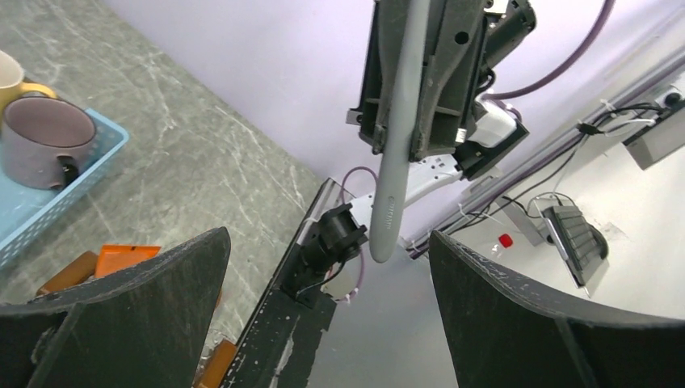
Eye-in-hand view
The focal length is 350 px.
Operator: Which one is deeper in the image, point (128, 22) or point (350, 113)?
Robot: point (128, 22)
Operator: At what distance from the camera does point (222, 109) appear? Answer in m. Digits only.
Robot: 0.815
Operator: Tell me how far into the scene point (199, 167) sits, measured from the camera. Answer in m. Digits only.
Robot: 0.656
Operator: Report the point-to-point distance between point (222, 109) and point (606, 32). Answer in m. Digits only.
Robot: 0.814
Operator: please estimate depth for point (91, 67)
Answer in m. Digits only.
Robot: 0.640
Operator: depth from camera for point (606, 32)
Answer in m. Digits only.
Robot: 0.668
Operator: please estimate depth for point (596, 90)
Answer in m. Digits only.
Robot: 0.723
